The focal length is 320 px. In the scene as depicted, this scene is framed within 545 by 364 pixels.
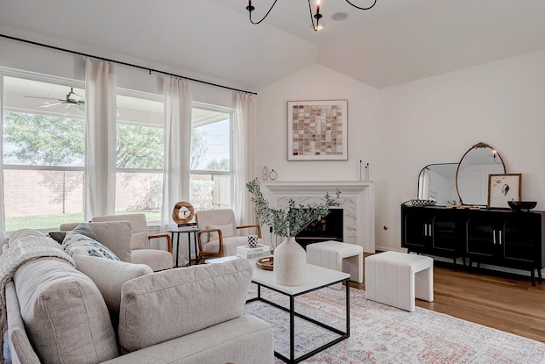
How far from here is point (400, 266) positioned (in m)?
3.00

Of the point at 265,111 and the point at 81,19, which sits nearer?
the point at 81,19

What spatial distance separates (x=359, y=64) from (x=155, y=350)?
518cm

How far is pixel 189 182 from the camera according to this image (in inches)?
197

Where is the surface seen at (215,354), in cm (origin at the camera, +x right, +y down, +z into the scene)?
(-20, 60, 113)

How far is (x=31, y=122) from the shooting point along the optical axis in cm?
369

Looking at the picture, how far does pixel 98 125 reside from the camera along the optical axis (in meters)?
3.98

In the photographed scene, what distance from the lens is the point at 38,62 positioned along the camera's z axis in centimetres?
363

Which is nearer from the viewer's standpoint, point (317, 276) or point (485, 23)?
point (317, 276)

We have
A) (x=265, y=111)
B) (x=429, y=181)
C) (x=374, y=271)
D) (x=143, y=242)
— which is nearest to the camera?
(x=374, y=271)

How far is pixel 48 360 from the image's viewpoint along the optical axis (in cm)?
92

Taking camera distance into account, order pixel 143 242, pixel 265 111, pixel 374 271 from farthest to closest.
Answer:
1. pixel 265 111
2. pixel 143 242
3. pixel 374 271

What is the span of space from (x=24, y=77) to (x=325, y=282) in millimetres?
3906

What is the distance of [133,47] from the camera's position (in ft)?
13.5

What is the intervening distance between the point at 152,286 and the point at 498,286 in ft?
13.2

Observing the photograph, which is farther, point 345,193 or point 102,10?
point 345,193

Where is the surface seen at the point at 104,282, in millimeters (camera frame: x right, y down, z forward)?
(-626, 376, 1203)

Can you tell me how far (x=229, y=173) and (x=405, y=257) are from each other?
3.28 metres

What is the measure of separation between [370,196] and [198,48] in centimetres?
348

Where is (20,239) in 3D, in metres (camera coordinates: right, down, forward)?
(-1.35, 0.31, 1.73)

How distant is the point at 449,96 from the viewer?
4.74m

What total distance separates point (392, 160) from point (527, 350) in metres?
3.48

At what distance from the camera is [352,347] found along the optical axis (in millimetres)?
2325
